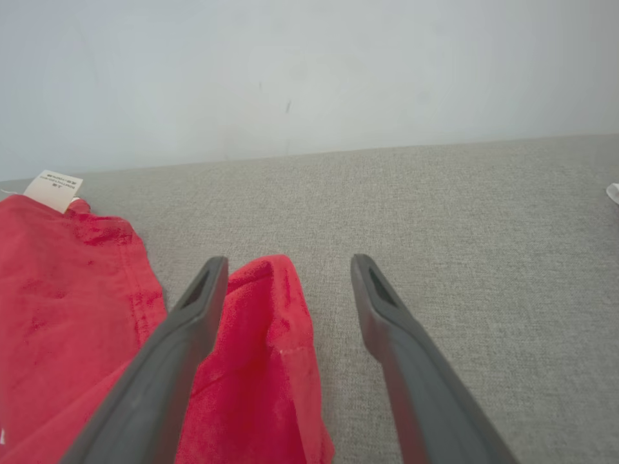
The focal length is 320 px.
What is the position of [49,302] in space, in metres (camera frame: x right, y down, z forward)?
(-0.143, 0.039, 0.164)

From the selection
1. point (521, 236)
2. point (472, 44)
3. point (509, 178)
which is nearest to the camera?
point (521, 236)

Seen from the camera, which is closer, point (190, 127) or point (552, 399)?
point (552, 399)

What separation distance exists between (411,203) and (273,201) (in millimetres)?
111

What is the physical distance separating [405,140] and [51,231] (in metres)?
0.426

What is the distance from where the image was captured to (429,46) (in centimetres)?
39.1

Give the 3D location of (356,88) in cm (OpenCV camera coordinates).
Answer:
(6.3, -18.9, 43.1)

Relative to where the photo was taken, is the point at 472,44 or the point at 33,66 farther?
the point at 33,66

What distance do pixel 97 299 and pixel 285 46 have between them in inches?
14.68

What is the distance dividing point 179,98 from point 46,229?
1.119 feet

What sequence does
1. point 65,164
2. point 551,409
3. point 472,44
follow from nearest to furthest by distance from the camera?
point 551,409 < point 472,44 < point 65,164

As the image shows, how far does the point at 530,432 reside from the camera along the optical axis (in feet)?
0.385

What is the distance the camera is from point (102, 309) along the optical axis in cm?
18.0

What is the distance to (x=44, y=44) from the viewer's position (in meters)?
0.451

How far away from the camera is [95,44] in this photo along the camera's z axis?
1.452 feet

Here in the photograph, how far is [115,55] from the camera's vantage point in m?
0.449

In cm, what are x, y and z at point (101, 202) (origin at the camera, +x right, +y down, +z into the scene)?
(-21.6, -3.2, 32.3)

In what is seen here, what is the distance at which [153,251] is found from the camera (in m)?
0.238

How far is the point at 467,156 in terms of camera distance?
28.7cm

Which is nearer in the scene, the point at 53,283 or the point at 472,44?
the point at 53,283

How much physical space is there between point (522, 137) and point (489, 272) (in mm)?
351

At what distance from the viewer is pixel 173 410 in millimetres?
62

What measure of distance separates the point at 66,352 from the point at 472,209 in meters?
0.259
